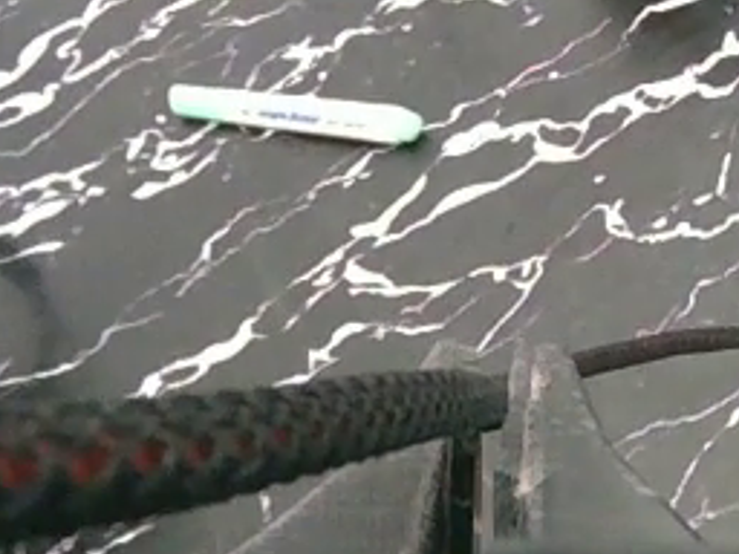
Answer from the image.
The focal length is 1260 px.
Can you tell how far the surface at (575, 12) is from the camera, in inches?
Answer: 18.0 inches
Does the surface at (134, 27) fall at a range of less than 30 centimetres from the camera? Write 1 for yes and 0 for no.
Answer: 0
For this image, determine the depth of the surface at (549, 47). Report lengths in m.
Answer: 0.450 metres
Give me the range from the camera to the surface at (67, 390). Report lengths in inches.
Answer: 17.2 inches
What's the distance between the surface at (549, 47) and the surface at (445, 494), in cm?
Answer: 37.2 centimetres
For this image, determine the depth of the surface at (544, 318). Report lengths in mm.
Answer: 363 millimetres
